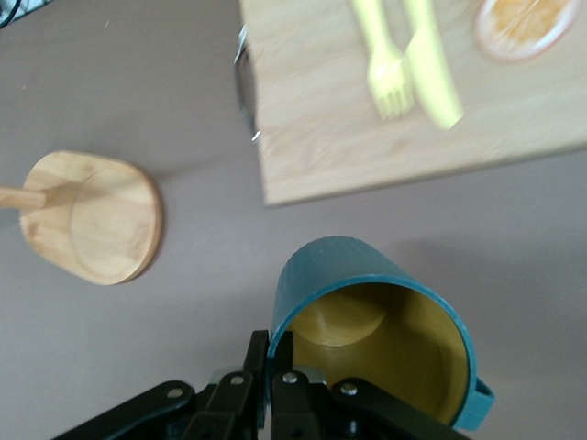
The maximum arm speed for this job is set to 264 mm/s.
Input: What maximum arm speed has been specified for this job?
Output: The specified maximum arm speed is 264 mm/s.
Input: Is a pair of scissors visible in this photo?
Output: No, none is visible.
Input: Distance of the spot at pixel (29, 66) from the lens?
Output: 18.5 inches
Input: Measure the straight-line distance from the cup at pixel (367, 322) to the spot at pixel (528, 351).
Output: 5.4 inches
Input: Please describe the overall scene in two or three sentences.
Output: A blue mug with a yellowish interior is beside a black gripper above a grey surface. A light wooden board at the top holds a yellow-green fork and knife, along with an item resembling an orange slice. A wooden object with a rounded, flat face and a handle is at the left.
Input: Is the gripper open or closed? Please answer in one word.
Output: Closed
